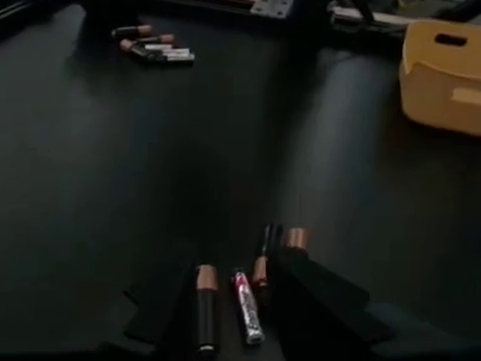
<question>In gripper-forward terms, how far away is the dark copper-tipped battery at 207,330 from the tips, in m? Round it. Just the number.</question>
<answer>0.08</answer>
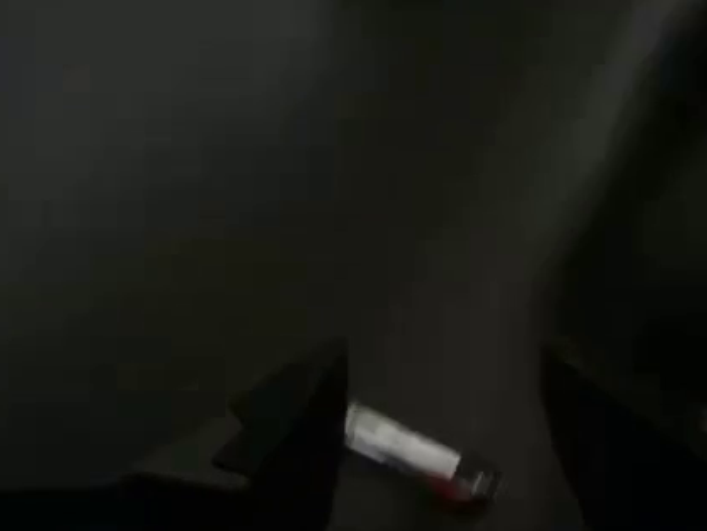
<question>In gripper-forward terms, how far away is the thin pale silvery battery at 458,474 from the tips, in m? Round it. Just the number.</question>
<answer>0.03</answer>
